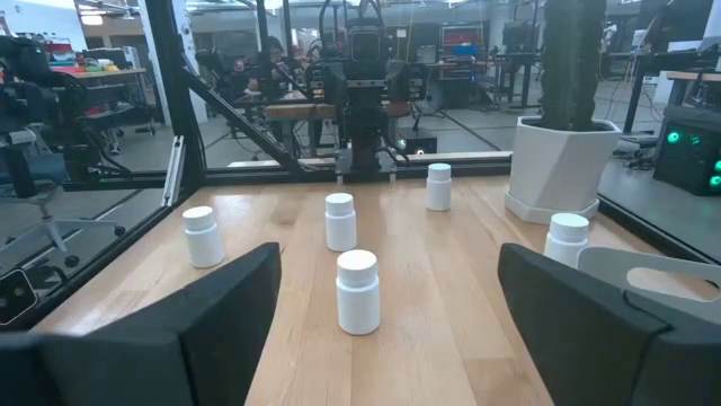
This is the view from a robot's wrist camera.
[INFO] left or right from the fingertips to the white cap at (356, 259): Left.
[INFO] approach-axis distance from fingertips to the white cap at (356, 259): 7.8 in.
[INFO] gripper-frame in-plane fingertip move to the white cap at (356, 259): 0.5 in left and 4.4 in down.
